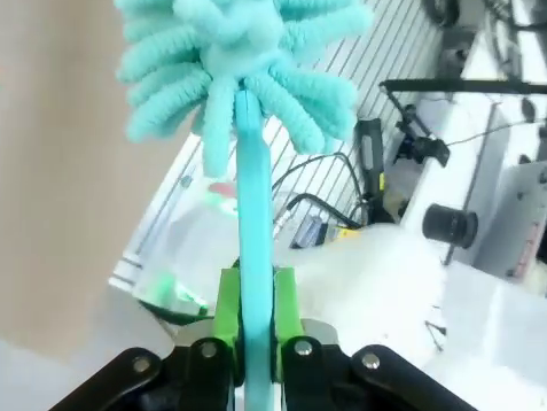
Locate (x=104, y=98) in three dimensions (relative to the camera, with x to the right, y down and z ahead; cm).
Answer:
(-18.1, -11.5, 41.3)

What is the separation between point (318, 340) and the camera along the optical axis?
110 mm

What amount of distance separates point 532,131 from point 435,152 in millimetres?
634

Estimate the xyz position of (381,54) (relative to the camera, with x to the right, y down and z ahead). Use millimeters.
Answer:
(237, -325, 845)

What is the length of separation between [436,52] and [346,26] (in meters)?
0.989

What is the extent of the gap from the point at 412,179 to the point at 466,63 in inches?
12.98

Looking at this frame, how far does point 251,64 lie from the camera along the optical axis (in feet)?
0.330

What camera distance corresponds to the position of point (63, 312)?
0.434 m

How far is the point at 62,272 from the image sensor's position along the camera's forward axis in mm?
425

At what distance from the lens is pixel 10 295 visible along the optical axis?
39.2cm

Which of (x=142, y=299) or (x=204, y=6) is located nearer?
(x=204, y=6)

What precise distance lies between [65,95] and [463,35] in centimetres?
95.9

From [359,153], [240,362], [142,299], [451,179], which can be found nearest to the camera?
[240,362]

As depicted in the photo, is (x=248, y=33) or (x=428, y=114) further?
(x=428, y=114)

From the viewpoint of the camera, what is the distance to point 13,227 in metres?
0.382

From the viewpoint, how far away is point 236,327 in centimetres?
11.9

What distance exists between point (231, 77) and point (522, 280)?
100.3cm

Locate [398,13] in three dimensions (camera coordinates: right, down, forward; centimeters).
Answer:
(28.9, -43.2, 85.0)

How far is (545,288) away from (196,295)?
1609 millimetres

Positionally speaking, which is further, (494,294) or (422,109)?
(422,109)

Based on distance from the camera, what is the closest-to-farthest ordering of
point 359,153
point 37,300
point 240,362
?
point 240,362 < point 37,300 < point 359,153

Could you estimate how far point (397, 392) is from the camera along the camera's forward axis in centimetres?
9.3

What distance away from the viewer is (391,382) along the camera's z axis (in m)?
0.095
